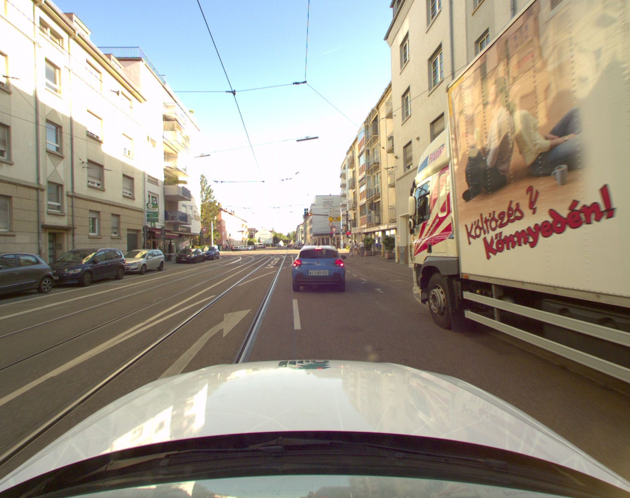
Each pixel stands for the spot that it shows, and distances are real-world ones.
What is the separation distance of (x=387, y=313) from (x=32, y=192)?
18200mm

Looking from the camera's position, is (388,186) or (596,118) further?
(388,186)

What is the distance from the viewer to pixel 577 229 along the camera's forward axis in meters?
2.82

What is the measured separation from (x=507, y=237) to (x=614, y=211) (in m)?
1.19

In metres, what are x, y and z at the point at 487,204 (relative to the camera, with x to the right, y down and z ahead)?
(2.16, -0.55, 4.02)

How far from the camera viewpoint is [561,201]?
2.96 m

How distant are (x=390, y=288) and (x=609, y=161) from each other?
8.47m

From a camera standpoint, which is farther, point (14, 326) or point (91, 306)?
point (91, 306)

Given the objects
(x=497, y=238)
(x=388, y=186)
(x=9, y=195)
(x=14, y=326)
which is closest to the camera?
(x=497, y=238)

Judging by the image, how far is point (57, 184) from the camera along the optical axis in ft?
55.0

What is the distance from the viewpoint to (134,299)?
887cm

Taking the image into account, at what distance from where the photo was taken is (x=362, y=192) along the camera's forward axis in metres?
33.7

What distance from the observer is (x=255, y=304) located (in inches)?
305

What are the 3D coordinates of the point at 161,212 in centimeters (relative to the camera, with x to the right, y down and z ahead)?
(-1553, -363, 3038)

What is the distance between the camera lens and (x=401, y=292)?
376 inches

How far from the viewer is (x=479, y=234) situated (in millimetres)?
4207

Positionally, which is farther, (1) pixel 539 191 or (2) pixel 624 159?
(1) pixel 539 191

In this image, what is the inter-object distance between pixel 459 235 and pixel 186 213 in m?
38.2

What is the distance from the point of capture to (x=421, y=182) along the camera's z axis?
6.38 meters

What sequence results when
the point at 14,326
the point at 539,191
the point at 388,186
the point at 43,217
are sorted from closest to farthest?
the point at 539,191 < the point at 14,326 < the point at 43,217 < the point at 388,186

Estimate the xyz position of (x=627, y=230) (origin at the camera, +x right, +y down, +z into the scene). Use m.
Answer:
(2.31, -0.14, 2.42)

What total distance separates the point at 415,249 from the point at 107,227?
22318 millimetres

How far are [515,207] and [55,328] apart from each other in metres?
7.75
